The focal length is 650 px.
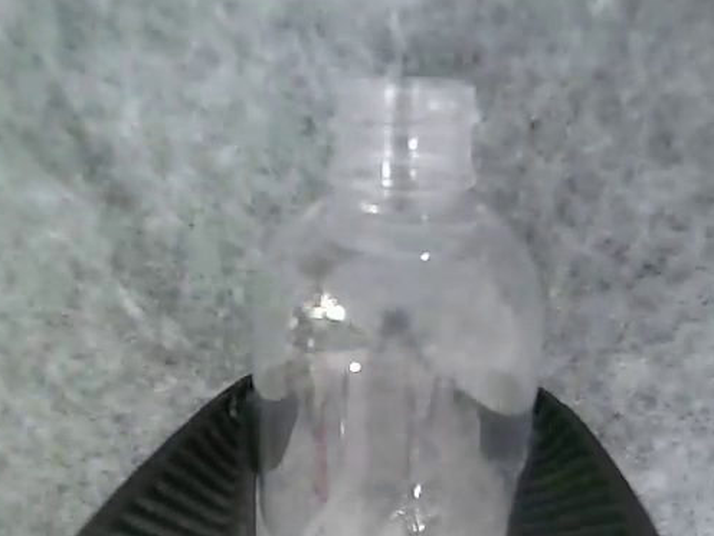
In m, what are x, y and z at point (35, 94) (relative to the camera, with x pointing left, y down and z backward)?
(0.054, -0.029, -0.112)

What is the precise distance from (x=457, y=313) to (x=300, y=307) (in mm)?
28

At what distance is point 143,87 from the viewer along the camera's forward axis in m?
0.112

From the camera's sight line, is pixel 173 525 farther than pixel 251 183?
No

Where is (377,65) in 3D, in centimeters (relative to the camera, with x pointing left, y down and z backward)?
(-0.4, -3.5, -11.2)

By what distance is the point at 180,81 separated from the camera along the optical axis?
0.112 m

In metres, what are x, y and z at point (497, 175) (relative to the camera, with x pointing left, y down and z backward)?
(-0.025, -0.017, -0.117)

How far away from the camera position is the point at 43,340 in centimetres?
12.6

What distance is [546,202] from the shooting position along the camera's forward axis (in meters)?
0.121

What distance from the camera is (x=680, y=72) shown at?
114 mm

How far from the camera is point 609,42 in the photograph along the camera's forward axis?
0.368 feet

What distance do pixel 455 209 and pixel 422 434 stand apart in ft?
0.133

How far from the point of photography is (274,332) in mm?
116

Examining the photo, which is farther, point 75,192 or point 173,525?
point 75,192

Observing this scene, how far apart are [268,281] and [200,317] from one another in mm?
17

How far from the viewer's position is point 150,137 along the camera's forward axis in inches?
4.53

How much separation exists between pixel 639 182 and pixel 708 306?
31 millimetres

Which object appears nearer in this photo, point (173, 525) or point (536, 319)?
point (173, 525)

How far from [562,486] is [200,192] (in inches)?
3.08

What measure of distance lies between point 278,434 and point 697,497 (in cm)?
9.6

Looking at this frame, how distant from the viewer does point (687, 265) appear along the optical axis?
4.93 inches
